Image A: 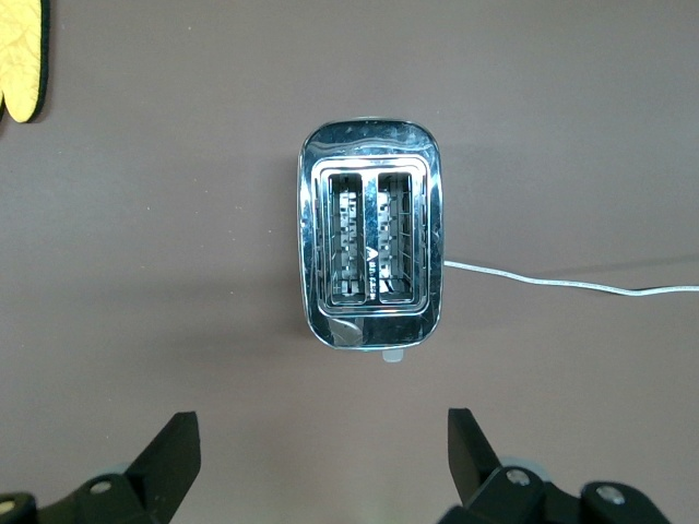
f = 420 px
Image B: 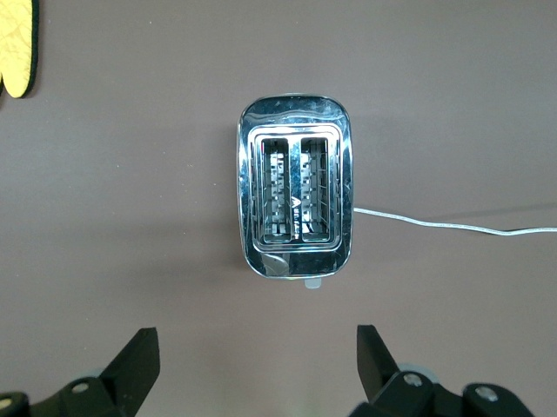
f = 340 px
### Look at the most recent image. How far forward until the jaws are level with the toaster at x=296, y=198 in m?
0.299

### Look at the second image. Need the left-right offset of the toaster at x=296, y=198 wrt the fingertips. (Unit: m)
0.035 right

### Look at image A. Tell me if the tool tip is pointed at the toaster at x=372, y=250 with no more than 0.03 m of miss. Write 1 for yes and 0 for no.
0

